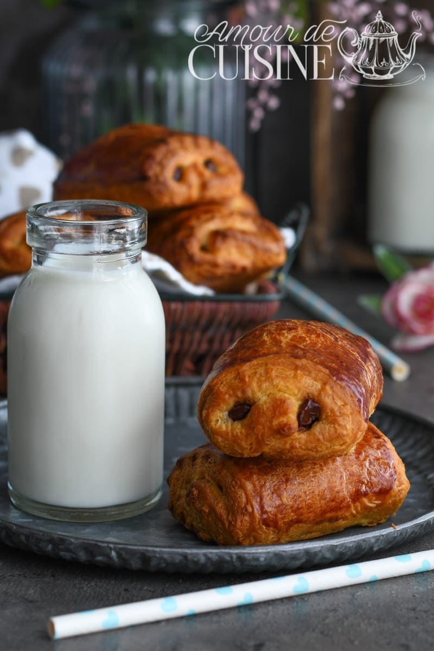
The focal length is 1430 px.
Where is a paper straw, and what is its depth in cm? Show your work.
Location: (346, 323)
Edge pixels: (285, 280), (408, 375)
Size in pixels = √((408 − 285)² + (375 − 280)²) = 155 px
Real size ≈ 8.1 cm
Distance = focal length × real size / size in pixels = 1430 × 8.1 / 155 = 74.7 cm
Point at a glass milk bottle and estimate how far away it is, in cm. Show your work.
Location: (85, 367)
Edge pixels: (83, 521), (85, 200)
Size in pixels = √((85 − 83)² + (521 − 200)²) = 321 px
Real size ≈ 10.5 cm
Distance = focal length × real size / size in pixels = 1430 × 10.5 / 321 = 46.8 cm
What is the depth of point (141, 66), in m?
0.86
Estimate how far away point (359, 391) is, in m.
0.45
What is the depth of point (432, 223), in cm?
87.7
